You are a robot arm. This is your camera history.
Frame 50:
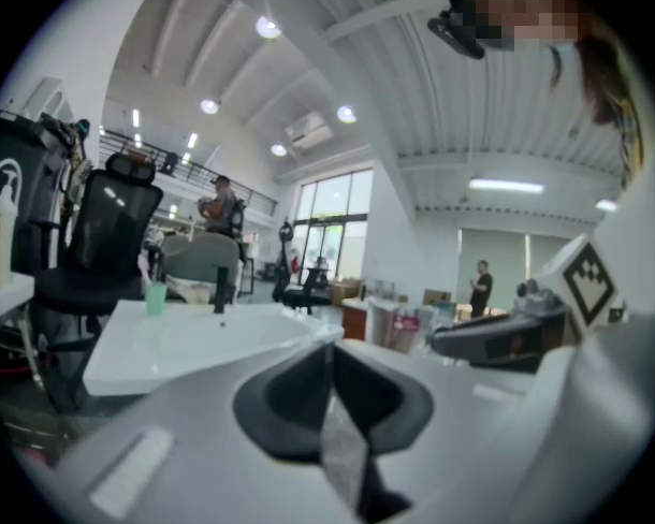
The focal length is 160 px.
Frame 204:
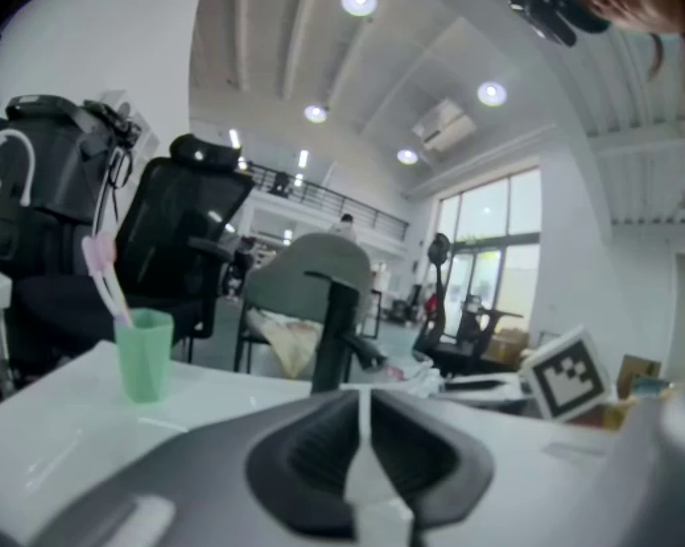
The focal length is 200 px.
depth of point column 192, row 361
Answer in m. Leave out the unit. 0.93
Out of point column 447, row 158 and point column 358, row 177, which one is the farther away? point column 358, row 177
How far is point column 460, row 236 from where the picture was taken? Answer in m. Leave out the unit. 4.92
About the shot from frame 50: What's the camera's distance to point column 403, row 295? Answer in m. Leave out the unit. 3.79
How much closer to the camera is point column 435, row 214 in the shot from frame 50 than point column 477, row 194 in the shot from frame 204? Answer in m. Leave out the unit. 1.06
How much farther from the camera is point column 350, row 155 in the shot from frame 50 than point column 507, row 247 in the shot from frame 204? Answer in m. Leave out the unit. 1.12
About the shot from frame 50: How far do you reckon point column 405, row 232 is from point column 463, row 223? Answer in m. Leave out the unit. 1.46
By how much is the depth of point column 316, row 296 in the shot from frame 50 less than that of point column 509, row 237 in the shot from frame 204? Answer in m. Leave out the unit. 1.99
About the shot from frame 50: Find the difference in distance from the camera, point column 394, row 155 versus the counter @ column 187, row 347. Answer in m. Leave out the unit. 1.72
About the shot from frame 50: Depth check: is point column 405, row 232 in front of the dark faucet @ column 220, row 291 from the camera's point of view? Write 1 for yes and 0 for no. 0
